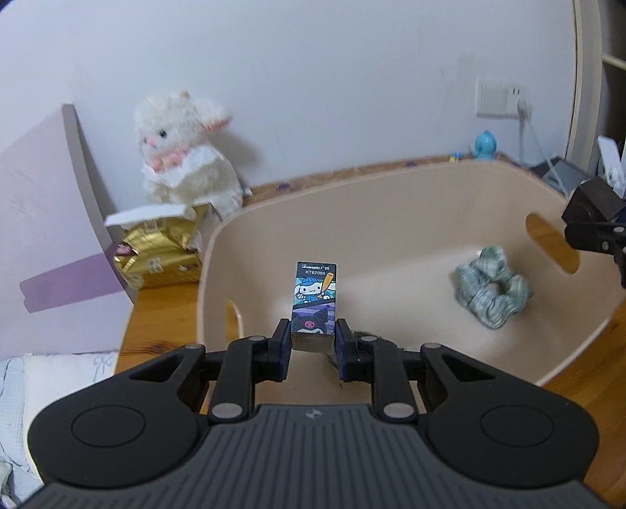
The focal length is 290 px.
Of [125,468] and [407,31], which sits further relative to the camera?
[407,31]

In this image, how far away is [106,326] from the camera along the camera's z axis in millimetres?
511

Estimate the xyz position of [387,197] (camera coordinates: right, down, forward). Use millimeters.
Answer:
(65, -51, 251)

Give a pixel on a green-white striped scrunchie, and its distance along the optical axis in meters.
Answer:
[490,287], 0.240 meters

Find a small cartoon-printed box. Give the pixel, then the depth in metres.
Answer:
(315,297), 0.150 metres

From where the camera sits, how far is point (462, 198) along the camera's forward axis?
26.7 centimetres

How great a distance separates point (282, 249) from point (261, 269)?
2.6 centimetres

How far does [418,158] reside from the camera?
0.532 m

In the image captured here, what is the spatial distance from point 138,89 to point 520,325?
61.3 cm

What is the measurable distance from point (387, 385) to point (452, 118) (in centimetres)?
58.2

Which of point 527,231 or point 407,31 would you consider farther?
point 407,31

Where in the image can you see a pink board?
(47, 234)

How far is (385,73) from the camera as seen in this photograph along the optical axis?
1.401ft

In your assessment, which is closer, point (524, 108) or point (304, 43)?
point (304, 43)

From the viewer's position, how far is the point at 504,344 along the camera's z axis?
0.705 ft

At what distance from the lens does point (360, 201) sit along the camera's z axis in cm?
24.8

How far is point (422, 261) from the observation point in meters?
0.300

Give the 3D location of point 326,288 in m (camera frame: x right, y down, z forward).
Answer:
(0.006, 0.017, 0.154)

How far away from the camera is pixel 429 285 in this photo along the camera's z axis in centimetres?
28.1

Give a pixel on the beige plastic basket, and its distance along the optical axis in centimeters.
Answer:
[391, 183], 24.5 centimeters

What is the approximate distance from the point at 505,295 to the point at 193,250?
333 mm

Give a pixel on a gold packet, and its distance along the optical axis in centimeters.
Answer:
[156,258], 32.0 centimeters

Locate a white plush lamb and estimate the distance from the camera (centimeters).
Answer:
[183,153], 35.8 centimeters
